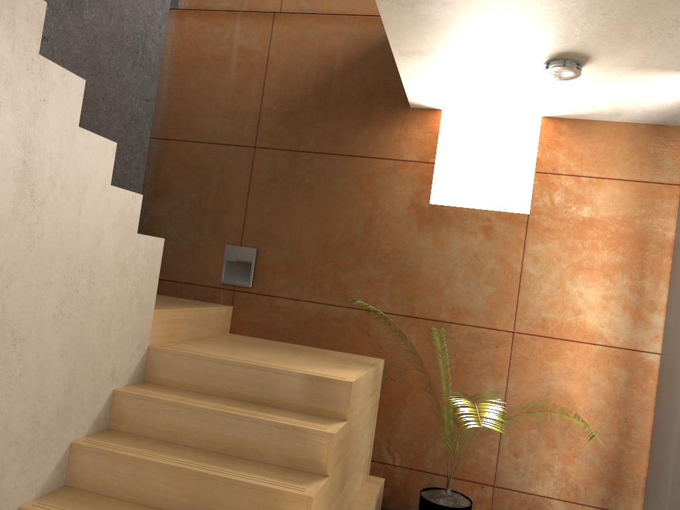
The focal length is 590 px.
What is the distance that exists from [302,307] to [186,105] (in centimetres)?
163

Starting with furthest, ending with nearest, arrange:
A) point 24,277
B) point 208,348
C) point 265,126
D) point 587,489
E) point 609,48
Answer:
1. point 265,126
2. point 587,489
3. point 208,348
4. point 609,48
5. point 24,277

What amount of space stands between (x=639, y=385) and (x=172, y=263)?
3010mm

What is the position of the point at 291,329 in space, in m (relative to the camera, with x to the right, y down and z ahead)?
(-0.32, 0.48, 3.82)

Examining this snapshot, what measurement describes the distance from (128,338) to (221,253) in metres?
1.29

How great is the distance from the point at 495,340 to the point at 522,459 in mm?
708

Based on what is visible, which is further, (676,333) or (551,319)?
(551,319)

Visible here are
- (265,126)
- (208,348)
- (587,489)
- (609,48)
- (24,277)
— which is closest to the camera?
(24,277)

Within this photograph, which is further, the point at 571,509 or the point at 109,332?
the point at 571,509

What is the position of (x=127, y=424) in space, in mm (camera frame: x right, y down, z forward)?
(-959, 764, 2663)

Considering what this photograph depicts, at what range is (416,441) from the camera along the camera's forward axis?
11.8ft

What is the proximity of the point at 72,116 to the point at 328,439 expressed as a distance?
162 centimetres

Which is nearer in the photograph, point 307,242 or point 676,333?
point 676,333

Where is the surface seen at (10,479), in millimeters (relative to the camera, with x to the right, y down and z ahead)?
(-1190, 813, 2130)

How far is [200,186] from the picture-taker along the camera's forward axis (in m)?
4.03

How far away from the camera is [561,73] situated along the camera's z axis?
279 cm

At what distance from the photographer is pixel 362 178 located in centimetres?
379

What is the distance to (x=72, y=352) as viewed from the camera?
237cm

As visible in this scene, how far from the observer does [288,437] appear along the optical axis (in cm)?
250

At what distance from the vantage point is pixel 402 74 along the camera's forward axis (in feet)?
10.5

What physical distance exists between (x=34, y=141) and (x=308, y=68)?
223 centimetres

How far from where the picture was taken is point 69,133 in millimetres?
2199

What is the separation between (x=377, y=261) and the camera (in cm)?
373
